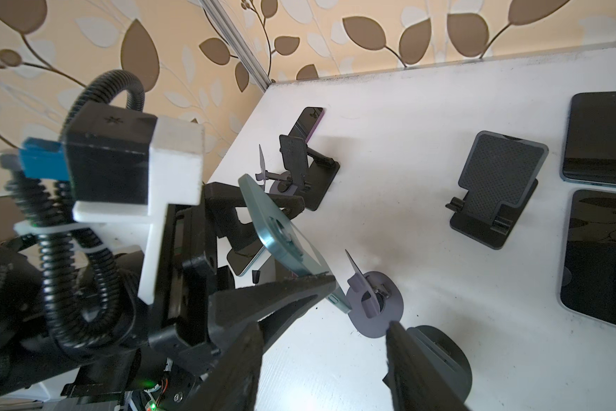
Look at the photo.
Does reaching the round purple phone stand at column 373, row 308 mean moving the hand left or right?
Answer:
right
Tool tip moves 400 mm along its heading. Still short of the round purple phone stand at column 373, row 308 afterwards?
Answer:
no
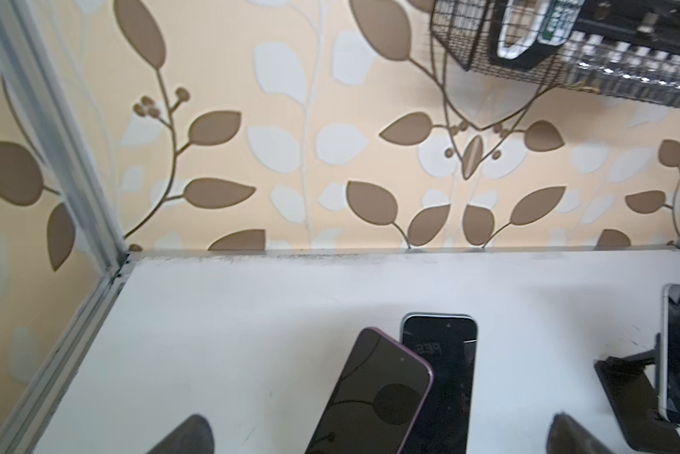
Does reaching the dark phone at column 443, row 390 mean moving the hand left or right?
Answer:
right
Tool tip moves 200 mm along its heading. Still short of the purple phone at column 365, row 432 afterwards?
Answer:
no
